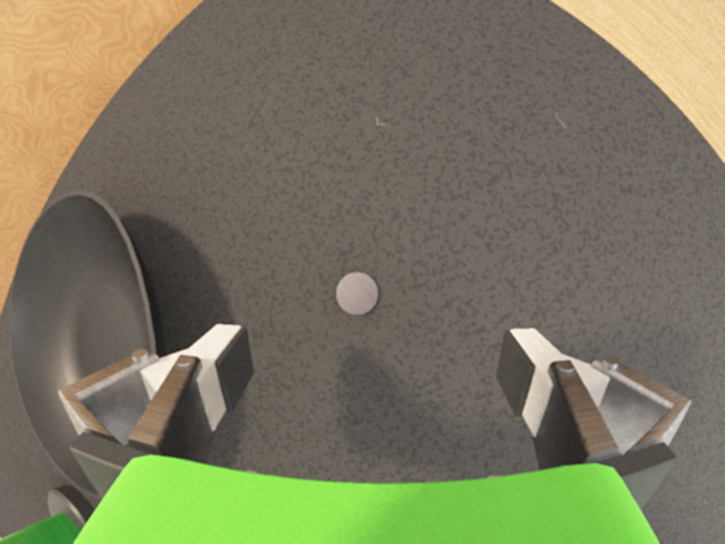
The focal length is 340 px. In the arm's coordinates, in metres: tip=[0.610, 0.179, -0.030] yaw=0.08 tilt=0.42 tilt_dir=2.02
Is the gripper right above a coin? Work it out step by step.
Coin: pixel (357, 292)
Where the gripper would land: (392, 339)
Error right in the image: about -0.015 m
Error up in the image: about 0.020 m
Image right, in the arm's axes = (cos(yaw), sin(yaw)) = (cos(0.08), sin(0.08)) = (0.997, 0.080)
Image up, in the arm's axes = (-sin(yaw), cos(yaw)) = (-0.080, 0.997)
Move = error right * image right + error up * image up = -0.015 * (0.997, 0.080) + 0.020 * (-0.080, 0.997) = (-0.017, 0.019) m
New position = tip + move = (0.610, 0.179) + (-0.017, 0.019) = (0.593, 0.198) m
Distance to move = sqrt((-0.017)^2 + 0.019^2) = 0.025 m
Lined up (within 0.02 m)? 0.025 >= 0.02, so no
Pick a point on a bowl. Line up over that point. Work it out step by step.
Bowl: pixel (76, 314)
Where the gripper would land: (392, 339)
Error right in the image: about -0.226 m
Error up in the image: about -0.002 m
Image right, in the arm's axes = (cos(yaw), sin(yaw)) = (cos(0.08), sin(0.08)) = (0.997, 0.080)
Image up, in the arm's axes = (-sin(yaw), cos(yaw)) = (-0.080, 0.997)
Move = error right * image right + error up * image up = -0.226 * (0.997, 0.080) + (-0.002) * (-0.080, 0.997) = (-0.225, -0.020) m
New position = tip + move = (0.610, 0.179) + (-0.225, -0.020) = (0.385, 0.159) m
Distance to move = sqrt((-0.225)^2 + (-0.020)^2) = 0.226 m
Already lined up (within 0.02 m)? 0.226 >= 0.02, so no
